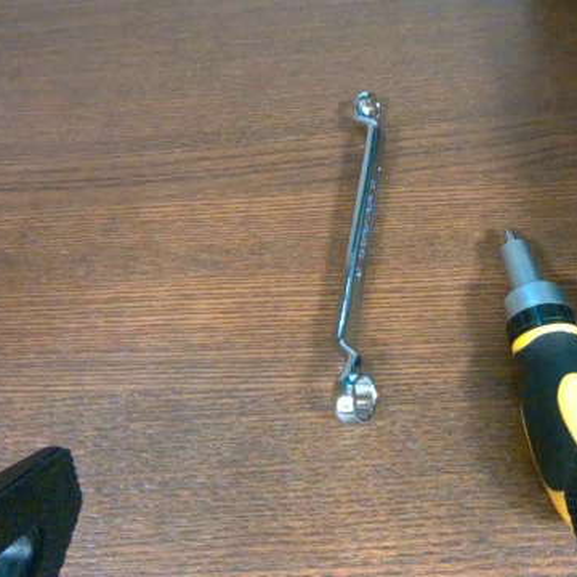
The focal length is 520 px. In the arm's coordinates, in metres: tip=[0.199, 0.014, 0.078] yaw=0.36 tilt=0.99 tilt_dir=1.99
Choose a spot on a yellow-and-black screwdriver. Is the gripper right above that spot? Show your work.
Yellow-and-black screwdriver: pixel (572, 415)
Where the gripper would land: (345, 529)
Error right in the image ≈ 0.072 m
Error up in the image ≈ 0.029 m
Image right, in the arm's axes = (cos(yaw), sin(yaw)) = (cos(0.36), sin(0.36)) = (0.936, 0.352)
Image up, in the arm's axes = (-sin(yaw), cos(yaw)) = (-0.352, 0.936)
Move = error right * image right + error up * image up = 0.072 * (0.936, 0.352) + 0.029 * (-0.352, 0.936) = (0.057, 0.052) m
Target = tip + move = (0.199, 0.014) + (0.057, 0.052) = (0.256, 0.066) m
Distance to move = sqrt(0.057^2 + 0.052^2) = 0.077 m
Lined up (within 0.02 m)? 0.077 >= 0.02, so no
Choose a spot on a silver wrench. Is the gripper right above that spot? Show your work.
Silver wrench: pixel (355, 398)
Where the gripper would land: (345, 529)
Error right in the image ≈ 0.004 m
Error up in the image ≈ 0.044 m
Image right, in the arm's axes = (cos(yaw), sin(yaw)) = (cos(0.36), sin(0.36)) = (0.936, 0.352)
Image up, in the arm's axes = (-sin(yaw), cos(yaw)) = (-0.352, 0.936)
Move = error right * image right + error up * image up = 0.004 * (0.936, 0.352) + 0.044 * (-0.352, 0.936) = (-0.012, 0.043) m
Target = tip + move = (0.199, 0.014) + (-0.012, 0.043) = (0.187, 0.057) m
Distance to move = sqrt((-0.012)^2 + 0.043^2) = 0.045 m
Lined up (within 0.02 m)? 0.045 >= 0.02, so no
